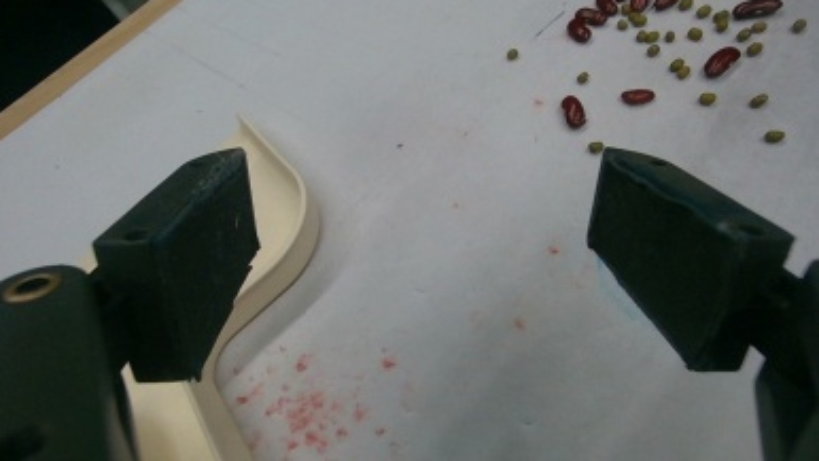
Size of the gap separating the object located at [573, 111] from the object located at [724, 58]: 1.9 inches
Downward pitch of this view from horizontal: 55°
